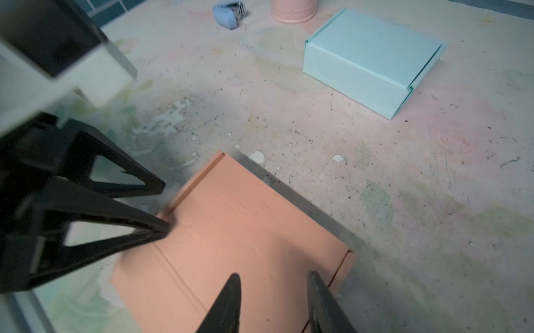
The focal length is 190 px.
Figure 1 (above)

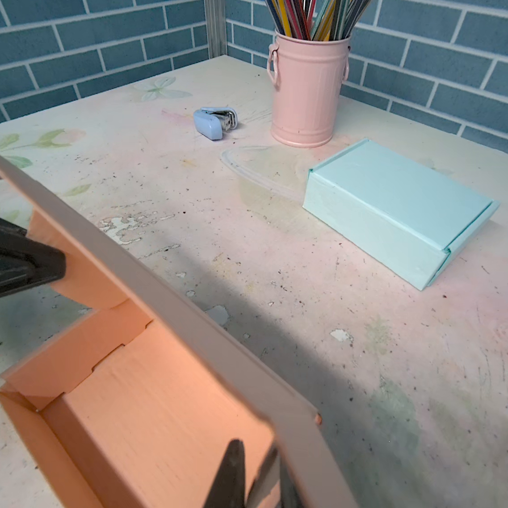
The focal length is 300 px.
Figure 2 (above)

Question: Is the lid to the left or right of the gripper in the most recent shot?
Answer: right

